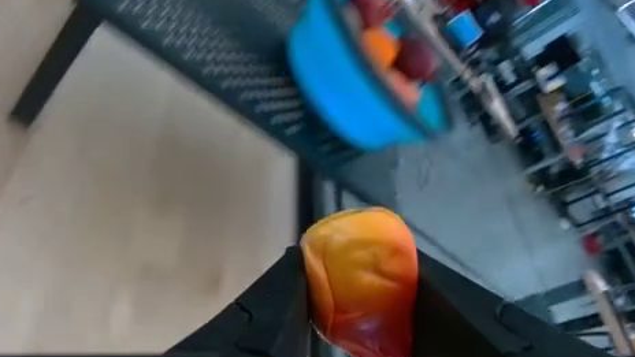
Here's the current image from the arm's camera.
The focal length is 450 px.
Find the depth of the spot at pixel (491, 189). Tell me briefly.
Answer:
Somewhere near 4.96 m.
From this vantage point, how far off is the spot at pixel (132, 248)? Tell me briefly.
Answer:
Its depth is about 0.35 m.
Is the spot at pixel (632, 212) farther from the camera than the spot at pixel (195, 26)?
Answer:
Yes
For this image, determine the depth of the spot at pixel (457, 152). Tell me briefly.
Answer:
Looks like 4.62 m.
